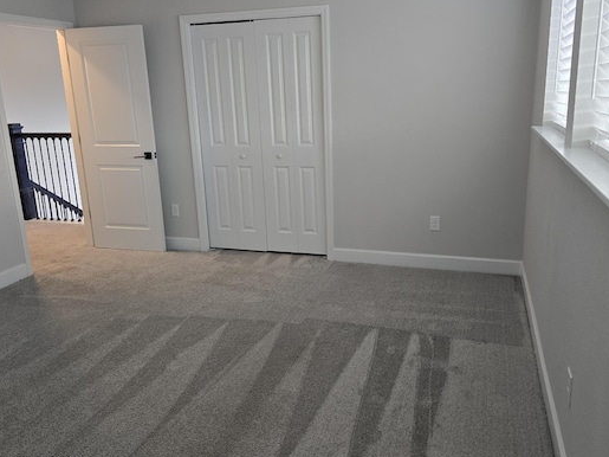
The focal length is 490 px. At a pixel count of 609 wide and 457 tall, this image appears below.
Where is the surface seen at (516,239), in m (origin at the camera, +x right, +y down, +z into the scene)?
(1.68, 0.09, 3.89)

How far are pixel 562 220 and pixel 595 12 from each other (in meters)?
0.89

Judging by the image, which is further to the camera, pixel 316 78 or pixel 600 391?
pixel 316 78

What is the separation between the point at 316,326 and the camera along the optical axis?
10.5ft

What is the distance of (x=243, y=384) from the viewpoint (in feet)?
8.60

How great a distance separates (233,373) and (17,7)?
3.53 metres

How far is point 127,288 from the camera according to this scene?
3.99 m

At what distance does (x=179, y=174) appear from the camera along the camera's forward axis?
187 inches

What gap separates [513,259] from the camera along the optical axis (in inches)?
155

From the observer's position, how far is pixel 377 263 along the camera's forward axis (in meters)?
4.31

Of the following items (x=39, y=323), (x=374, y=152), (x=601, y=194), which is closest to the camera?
(x=601, y=194)

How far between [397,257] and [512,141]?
132cm

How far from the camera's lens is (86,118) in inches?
188

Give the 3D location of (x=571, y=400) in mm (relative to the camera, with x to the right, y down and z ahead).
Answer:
(974, 625, 1803)

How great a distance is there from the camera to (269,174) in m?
4.49

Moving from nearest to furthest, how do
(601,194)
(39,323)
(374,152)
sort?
1. (601,194)
2. (39,323)
3. (374,152)

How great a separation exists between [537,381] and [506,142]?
6.27ft

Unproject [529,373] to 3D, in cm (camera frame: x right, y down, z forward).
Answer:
(118, 76, 260)

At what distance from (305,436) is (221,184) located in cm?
291

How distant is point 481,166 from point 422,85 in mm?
784

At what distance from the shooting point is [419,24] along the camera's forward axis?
12.1ft

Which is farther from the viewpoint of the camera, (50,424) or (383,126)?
(383,126)

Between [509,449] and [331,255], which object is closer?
[509,449]
